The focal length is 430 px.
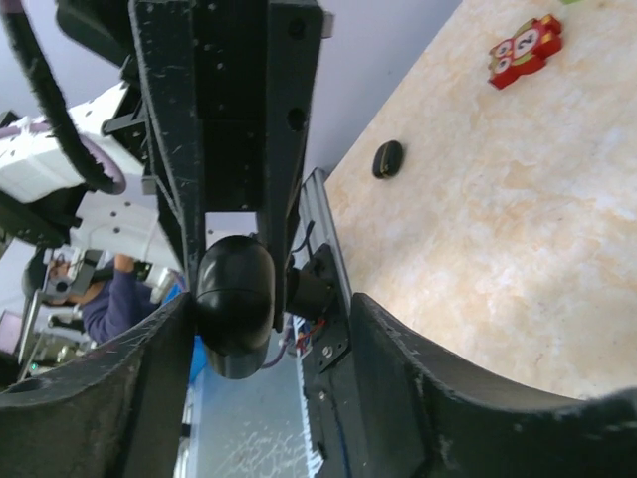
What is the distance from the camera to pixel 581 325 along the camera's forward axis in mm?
319

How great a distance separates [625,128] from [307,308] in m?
0.384

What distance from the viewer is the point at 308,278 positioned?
582 millimetres

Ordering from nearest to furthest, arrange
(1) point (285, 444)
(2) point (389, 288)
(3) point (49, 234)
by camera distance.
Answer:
1. (3) point (49, 234)
2. (2) point (389, 288)
3. (1) point (285, 444)

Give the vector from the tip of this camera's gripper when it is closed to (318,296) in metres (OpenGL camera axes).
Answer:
(0.015, -0.055, -0.432)

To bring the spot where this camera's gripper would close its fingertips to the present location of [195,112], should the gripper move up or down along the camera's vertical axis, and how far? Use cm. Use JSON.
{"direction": "up", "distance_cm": 6.9}

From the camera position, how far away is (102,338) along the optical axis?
158.3 centimetres

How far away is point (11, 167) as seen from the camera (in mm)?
360

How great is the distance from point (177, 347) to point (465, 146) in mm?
453

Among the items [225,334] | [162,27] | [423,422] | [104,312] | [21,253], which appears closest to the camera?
[423,422]

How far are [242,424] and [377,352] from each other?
2.115ft

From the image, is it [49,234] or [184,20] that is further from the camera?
[49,234]

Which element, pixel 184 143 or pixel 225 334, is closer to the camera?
pixel 225 334

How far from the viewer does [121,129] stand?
11.53 inches

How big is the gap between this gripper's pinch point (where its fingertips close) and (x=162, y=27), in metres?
0.105

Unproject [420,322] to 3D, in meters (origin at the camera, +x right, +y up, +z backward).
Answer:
(0.104, -0.086, -0.452)

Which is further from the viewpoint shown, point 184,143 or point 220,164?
point 220,164

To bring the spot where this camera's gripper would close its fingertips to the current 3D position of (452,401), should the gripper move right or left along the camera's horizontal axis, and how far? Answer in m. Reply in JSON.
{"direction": "right", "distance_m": 0.035}

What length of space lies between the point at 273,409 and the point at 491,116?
0.476m

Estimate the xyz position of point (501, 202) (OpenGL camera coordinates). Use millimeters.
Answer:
(173, 35, -423)

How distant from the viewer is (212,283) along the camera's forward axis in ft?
0.402

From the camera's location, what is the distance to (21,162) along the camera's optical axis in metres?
0.355

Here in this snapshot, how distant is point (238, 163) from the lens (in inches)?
7.88

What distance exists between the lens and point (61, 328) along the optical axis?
2.769 m

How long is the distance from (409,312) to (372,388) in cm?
36.9

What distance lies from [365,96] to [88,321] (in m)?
1.449

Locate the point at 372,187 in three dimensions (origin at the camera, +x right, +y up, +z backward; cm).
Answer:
(7.7, 7.4, -63.4)
